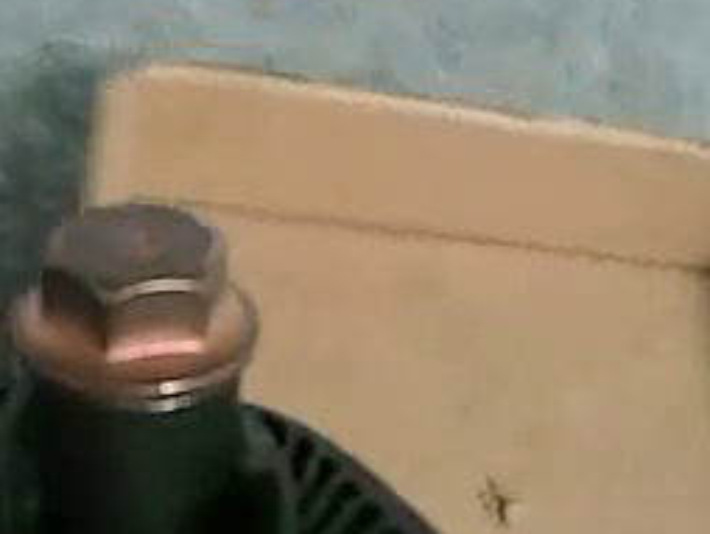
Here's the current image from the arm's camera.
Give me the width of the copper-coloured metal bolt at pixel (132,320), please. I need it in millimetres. roughly 19 millimetres
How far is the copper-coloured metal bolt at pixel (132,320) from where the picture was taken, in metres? About 0.102 metres.
